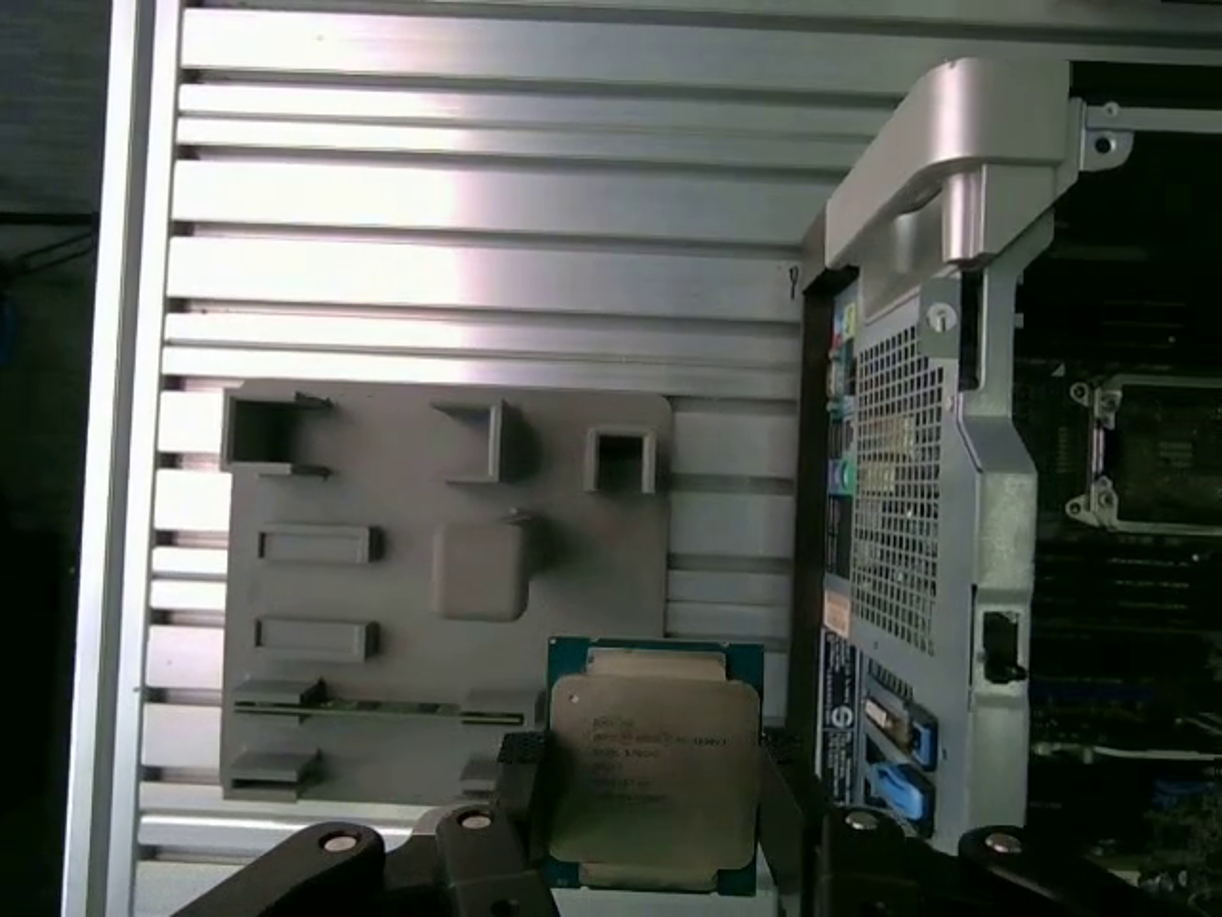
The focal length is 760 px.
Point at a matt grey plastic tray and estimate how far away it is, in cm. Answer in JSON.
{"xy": [363, 629], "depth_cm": 36.3}
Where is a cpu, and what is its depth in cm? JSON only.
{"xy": [650, 780], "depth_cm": 15.2}
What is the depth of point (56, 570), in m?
1.23
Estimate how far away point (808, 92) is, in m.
0.39
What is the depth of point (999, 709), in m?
0.21
